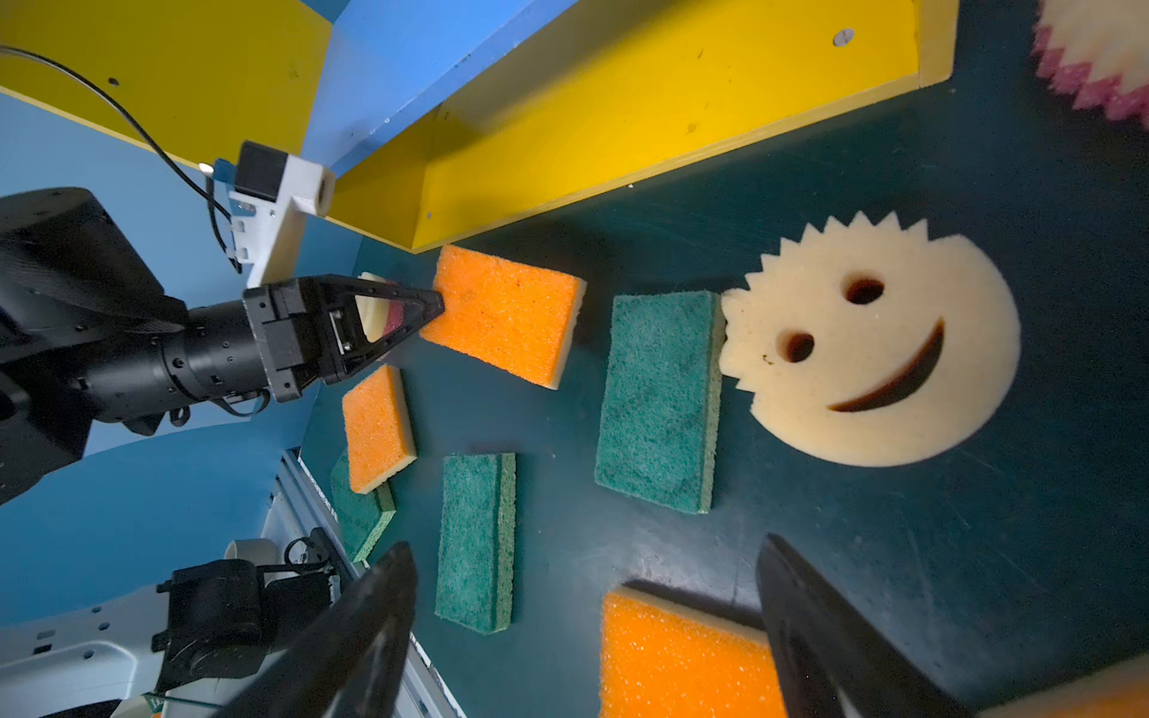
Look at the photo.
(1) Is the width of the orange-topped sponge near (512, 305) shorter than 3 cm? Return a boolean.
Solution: false
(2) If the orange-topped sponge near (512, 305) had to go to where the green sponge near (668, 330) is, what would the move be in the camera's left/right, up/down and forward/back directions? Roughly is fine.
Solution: right: 10 cm, down: 2 cm, back: 2 cm
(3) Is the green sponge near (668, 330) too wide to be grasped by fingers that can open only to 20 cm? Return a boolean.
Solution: false
